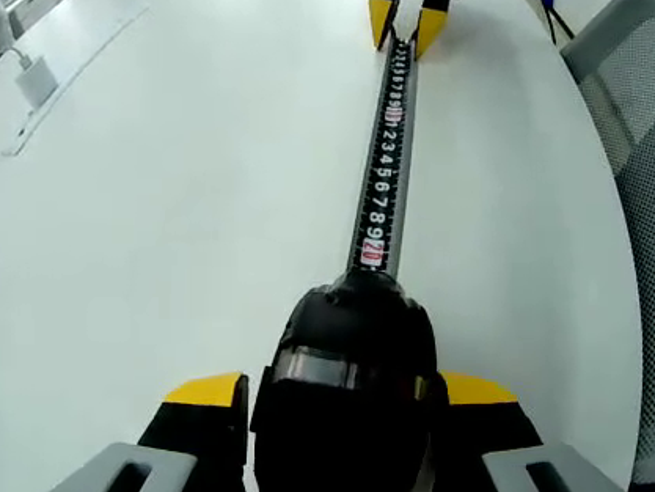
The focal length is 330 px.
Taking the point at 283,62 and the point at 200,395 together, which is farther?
the point at 283,62

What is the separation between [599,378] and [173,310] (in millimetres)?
256

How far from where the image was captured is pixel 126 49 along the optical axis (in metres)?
0.306

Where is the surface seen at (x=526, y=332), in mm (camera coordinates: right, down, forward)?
(111, 51, 158)

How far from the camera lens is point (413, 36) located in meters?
0.253

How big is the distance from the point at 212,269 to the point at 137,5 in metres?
0.531

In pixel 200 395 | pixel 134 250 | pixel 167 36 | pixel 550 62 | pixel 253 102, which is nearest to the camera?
pixel 200 395

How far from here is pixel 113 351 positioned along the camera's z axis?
0.521 ft

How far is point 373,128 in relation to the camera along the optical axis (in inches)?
8.63

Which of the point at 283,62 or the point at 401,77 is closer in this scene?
the point at 401,77

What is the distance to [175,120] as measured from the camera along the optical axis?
9.23 inches

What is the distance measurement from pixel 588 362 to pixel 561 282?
55 millimetres

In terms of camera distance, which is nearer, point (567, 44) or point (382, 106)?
point (382, 106)

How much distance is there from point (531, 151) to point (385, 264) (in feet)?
0.499

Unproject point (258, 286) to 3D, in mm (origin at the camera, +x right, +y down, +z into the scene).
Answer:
(-37, 22, 175)

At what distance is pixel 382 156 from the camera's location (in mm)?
202

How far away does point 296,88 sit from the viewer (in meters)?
0.241

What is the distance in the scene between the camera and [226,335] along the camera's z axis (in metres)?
0.164

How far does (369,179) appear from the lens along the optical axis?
195 mm

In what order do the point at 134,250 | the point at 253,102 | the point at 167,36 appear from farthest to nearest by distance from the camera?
the point at 167,36, the point at 253,102, the point at 134,250

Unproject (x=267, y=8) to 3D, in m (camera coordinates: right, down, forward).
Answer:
(-0.076, -0.278, 0.316)

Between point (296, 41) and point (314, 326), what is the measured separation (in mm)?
293

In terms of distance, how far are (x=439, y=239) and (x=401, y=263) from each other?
1.08 inches
